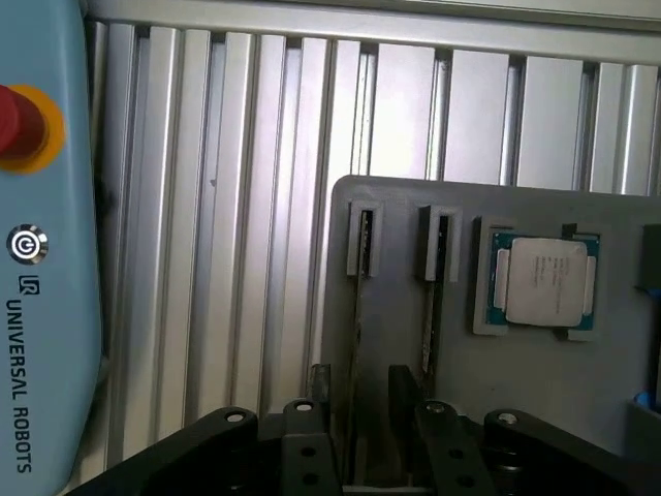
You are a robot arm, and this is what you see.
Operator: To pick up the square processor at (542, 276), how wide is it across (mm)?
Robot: 51 millimetres
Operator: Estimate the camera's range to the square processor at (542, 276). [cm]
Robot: 19.6 centimetres
